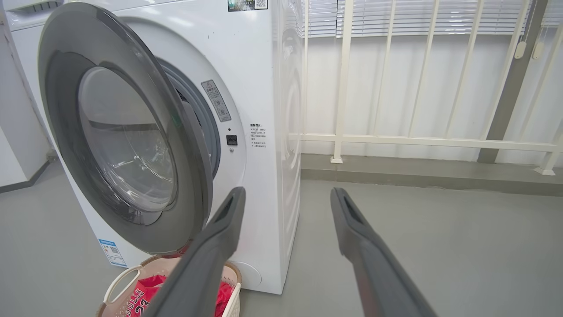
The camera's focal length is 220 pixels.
Operator: At what distance from the camera does point 191,21 appear? A rough figure will do.
Robot: Depth: 0.4 meters.
Operator: Guess how far point 422,192 is from the lens. A rough figure will do.
Robot: 1.2 meters, roughly.
Operator: point 466,129 further than 0.7 meters from cam
Robot: Yep
